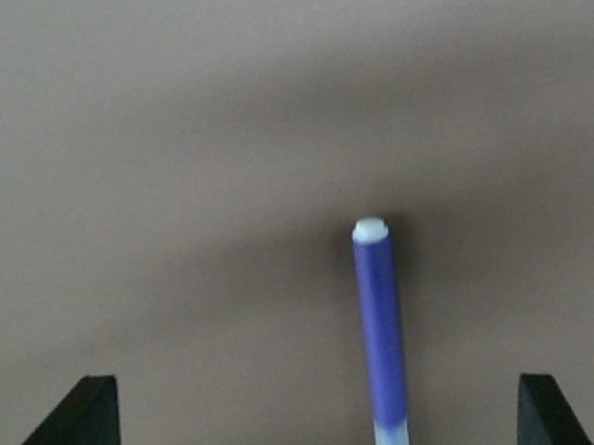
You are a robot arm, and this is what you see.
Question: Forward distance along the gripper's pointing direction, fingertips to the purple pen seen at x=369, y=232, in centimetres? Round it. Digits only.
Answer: 12

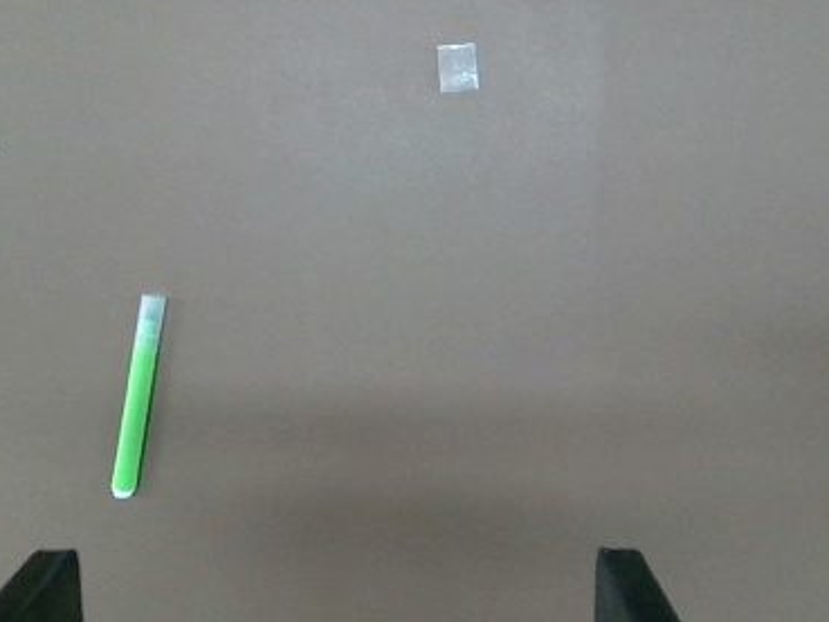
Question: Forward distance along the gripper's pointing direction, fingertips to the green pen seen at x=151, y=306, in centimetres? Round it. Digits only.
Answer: 39

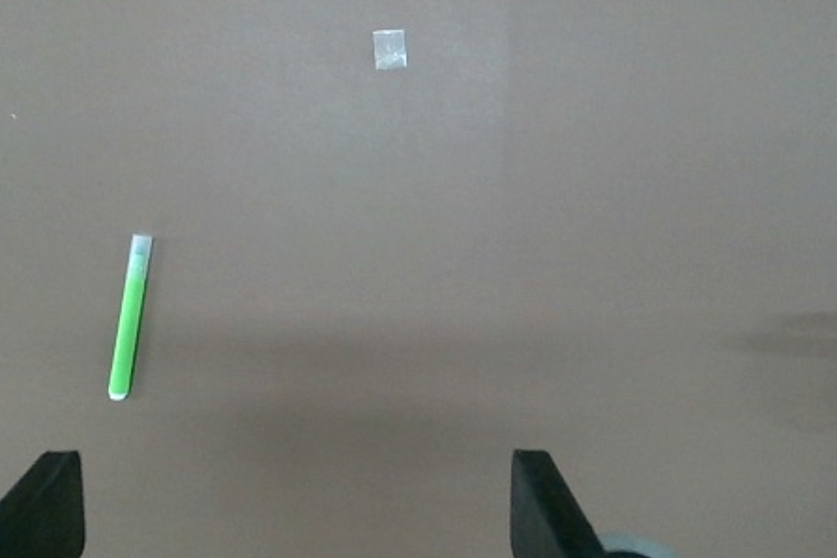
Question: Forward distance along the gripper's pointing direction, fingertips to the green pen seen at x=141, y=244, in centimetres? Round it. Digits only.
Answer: 41

